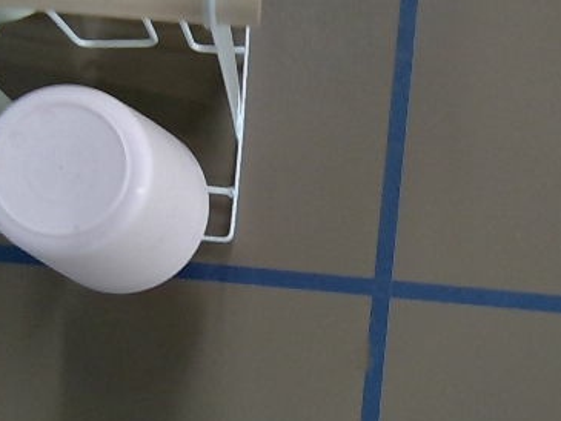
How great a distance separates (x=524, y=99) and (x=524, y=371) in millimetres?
151

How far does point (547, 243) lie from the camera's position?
15.45 inches

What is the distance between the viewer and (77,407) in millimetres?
379

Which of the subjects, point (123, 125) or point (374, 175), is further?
point (374, 175)

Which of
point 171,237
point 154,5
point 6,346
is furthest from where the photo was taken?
point 6,346

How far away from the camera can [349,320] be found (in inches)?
15.21

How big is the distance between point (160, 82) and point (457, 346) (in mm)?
218

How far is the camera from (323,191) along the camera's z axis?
0.393m

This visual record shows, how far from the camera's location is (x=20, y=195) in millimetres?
226

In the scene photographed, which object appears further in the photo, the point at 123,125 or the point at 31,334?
the point at 31,334

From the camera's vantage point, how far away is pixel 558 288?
0.390 m

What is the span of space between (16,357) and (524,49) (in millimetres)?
328

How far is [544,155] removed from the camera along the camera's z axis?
1.306ft

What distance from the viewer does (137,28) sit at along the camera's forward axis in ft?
1.310

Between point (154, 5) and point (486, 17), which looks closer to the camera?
point (154, 5)

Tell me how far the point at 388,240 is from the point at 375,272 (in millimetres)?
19

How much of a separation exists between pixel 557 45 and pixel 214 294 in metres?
0.236

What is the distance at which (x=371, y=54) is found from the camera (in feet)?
1.320

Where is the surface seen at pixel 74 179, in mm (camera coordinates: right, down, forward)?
(-66, -10, 227)

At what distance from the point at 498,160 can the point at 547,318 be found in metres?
0.091

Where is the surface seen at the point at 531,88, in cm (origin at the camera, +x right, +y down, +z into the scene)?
(14.0, -6.8, 40.2)

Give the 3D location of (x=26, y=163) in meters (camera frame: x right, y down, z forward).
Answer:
(-0.081, -0.015, 0.229)

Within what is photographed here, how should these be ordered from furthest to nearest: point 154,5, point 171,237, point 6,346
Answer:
point 6,346 → point 171,237 → point 154,5
